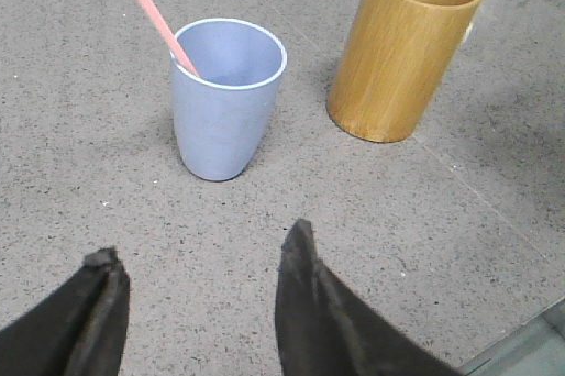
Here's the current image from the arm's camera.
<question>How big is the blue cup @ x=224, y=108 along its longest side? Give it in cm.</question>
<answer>About 11.9 centimeters.</answer>
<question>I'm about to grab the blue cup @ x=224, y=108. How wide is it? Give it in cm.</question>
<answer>About 7.0 centimeters.</answer>
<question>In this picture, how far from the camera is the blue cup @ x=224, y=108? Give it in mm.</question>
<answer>About 349 millimeters.</answer>
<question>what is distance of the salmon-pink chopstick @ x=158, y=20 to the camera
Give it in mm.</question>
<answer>About 309 millimeters.</answer>
